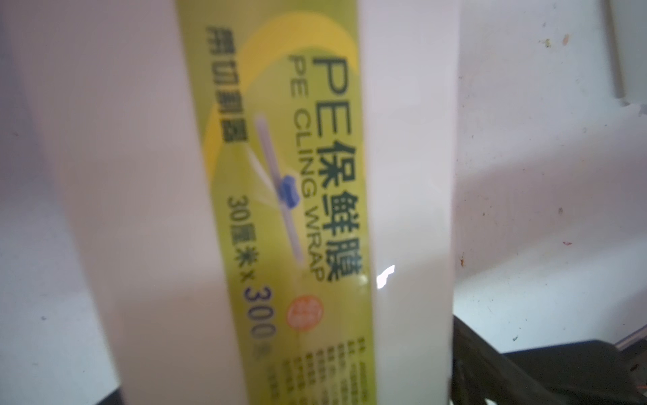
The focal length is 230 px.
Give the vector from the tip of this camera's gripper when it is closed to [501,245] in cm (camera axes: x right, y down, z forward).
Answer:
(15.1, -1.4, 9.6)

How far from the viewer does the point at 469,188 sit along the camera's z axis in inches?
6.78

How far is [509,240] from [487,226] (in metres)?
0.030

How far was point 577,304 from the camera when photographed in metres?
0.231

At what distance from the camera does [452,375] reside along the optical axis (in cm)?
8.2

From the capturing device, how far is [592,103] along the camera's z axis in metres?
0.191

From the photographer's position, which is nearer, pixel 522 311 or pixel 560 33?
pixel 560 33

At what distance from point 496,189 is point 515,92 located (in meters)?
0.069

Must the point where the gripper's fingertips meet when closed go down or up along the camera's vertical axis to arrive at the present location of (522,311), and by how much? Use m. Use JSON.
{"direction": "down", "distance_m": 0.048}

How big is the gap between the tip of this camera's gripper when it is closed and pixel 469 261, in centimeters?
14.9

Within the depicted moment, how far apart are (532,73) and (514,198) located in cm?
9.0

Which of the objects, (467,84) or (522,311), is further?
(522,311)

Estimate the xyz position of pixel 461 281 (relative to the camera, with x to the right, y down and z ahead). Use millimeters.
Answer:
(113, 64, 186)

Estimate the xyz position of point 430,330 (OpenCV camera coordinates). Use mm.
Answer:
(35, 41, 75)

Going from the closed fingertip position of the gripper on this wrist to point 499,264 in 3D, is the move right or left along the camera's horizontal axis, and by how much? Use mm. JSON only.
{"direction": "right", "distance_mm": 150}

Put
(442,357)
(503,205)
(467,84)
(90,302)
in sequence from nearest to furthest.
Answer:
(442,357), (90,302), (467,84), (503,205)

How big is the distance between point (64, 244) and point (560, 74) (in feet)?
1.125

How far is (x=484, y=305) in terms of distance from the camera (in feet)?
0.648

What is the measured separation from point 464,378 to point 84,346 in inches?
7.27

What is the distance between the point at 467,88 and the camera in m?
0.158

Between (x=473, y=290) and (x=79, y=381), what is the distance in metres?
0.270

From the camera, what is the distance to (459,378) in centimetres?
8.1

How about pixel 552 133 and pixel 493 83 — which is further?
pixel 552 133

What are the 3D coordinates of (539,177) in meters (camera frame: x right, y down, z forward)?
(0.181, -0.017, 0.189)

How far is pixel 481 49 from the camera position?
15.6 cm

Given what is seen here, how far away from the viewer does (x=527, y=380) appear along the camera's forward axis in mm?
60

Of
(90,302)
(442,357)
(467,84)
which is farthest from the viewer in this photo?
(467,84)
